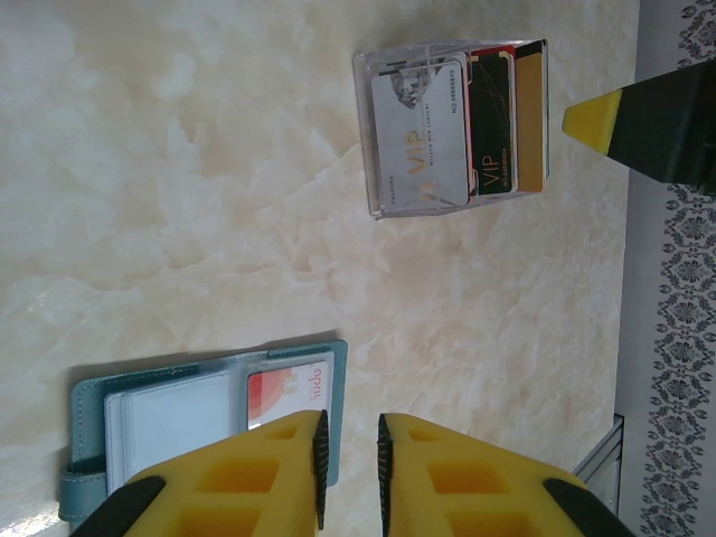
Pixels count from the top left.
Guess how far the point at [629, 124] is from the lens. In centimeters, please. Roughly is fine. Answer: 23
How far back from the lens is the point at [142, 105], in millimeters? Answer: 204
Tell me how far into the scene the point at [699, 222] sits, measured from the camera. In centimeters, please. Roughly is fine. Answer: 58
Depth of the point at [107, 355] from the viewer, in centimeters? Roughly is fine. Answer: 21
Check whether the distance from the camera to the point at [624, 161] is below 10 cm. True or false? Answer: False.
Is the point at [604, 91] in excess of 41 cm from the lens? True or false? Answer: True.
